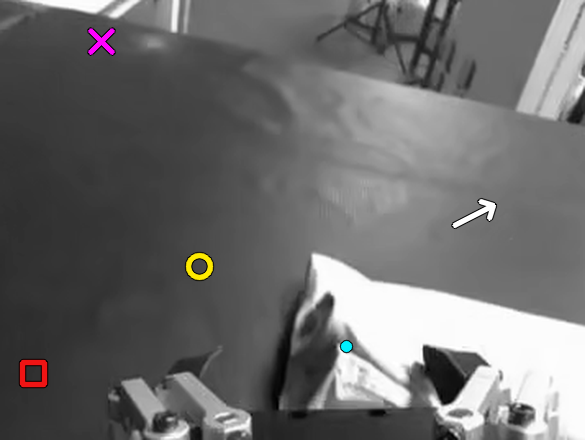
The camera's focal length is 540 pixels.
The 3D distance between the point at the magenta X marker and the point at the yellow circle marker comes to 31 centimeters.
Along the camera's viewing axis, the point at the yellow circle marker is 28 centimeters out.
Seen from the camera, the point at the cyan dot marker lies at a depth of 25 centimeters.
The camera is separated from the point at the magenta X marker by 50 centimeters.
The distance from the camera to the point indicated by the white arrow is 39 centimeters.
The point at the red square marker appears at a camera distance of 21 centimeters.
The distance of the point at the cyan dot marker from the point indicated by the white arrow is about 20 centimeters.
